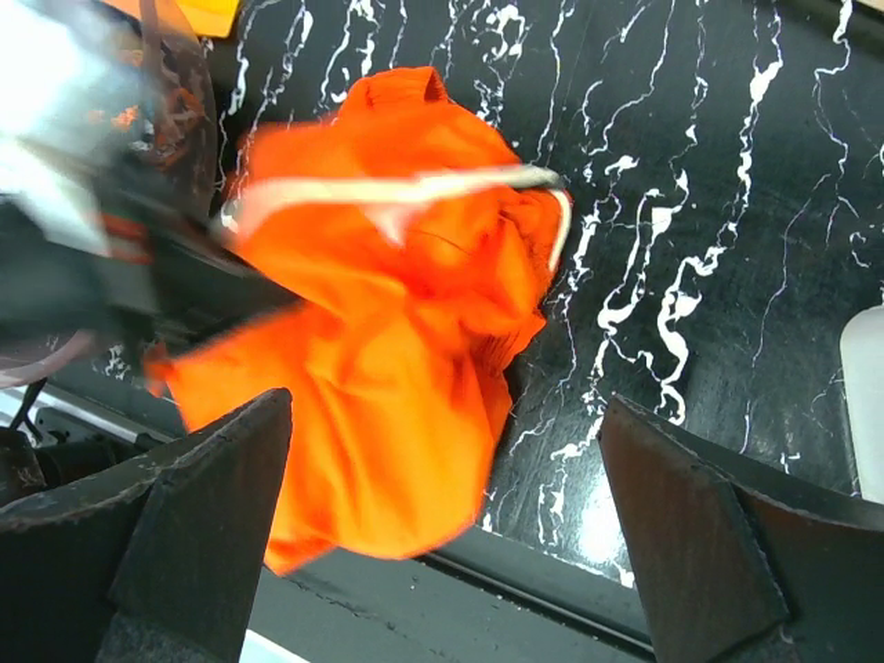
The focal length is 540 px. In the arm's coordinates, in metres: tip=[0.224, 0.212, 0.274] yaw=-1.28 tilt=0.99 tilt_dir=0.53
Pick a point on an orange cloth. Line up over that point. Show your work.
Orange cloth: at (409, 325)
Where the gripper would land: (569, 389)
Offset right in the picture: about -0.060 m
Offset up in the picture: about 0.036 m
Picture right, in the arm's axes = (cos(yaw), sin(yaw)) = (cos(-1.28), sin(-1.28)) = (0.287, -0.958)
Picture up, in the arm's axes = (-sin(yaw), cos(yaw)) = (0.958, 0.287)
Move = offset right * picture right + offset up * picture up = -0.060 * (0.287, -0.958) + 0.036 * (0.958, 0.287) = (0.017, 0.068) m
New position = tip + move = (0.224, 0.212) + (0.017, 0.068) = (0.241, 0.280) m
Distance to move = sqrt(0.017^2 + 0.068^2) = 0.070 m
Lined up before moving (within 0.02 m)? 0.070 >= 0.02, so no
